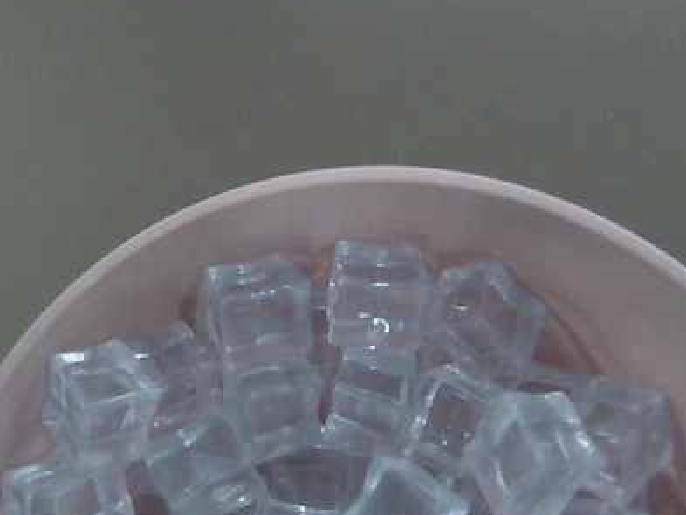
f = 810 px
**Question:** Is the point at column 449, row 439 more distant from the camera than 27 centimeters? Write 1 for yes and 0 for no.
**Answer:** 0

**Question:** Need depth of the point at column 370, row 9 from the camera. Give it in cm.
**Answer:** I'd estimate 29.2 centimeters.

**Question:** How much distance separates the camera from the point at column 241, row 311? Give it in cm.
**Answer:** I'd estimate 20.9 centimeters.

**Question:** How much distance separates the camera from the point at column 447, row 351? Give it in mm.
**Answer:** Depth: 216 millimeters.

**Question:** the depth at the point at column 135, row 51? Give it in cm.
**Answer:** Approximately 29.7 centimeters.

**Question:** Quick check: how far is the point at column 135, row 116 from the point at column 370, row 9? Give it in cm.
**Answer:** Looks like 9.3 centimeters.

